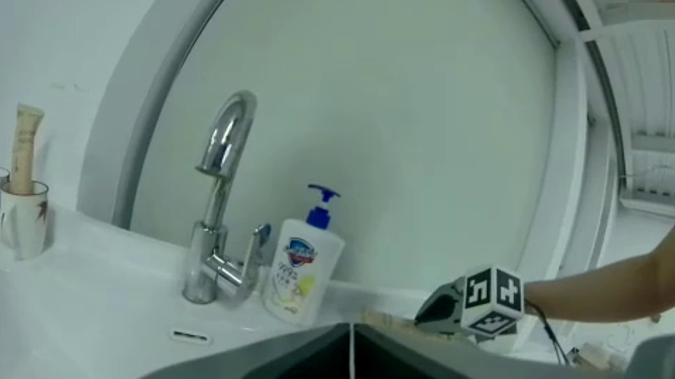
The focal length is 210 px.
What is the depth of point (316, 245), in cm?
27.2
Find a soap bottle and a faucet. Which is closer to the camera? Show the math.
Soap bottle: at (300, 270), depth ≈ 27.2 cm
Faucet: at (221, 200), depth ≈ 23.1 cm
Depths: 23.1 < 27.2
Closer: faucet
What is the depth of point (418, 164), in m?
0.589
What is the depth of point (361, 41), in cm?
45.5
